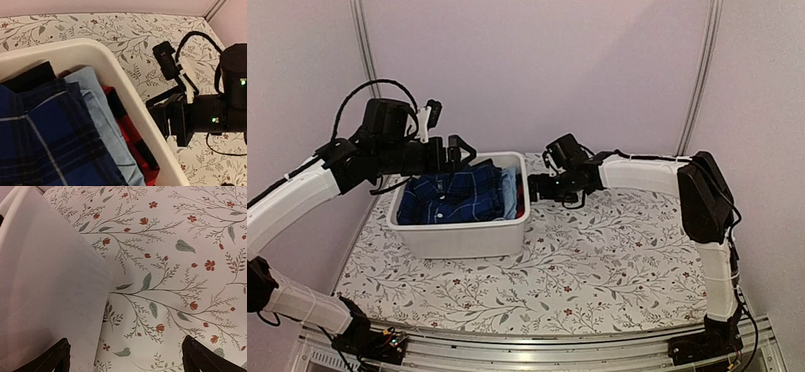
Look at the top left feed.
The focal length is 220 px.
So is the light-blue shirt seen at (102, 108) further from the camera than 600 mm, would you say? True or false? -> False
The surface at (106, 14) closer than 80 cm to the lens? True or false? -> True
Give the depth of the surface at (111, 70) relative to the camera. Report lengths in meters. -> 0.318 m
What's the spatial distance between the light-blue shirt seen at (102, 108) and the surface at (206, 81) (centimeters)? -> 43.9 cm
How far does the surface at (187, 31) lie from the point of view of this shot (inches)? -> 29.0 in
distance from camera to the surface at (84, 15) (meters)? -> 0.584 m
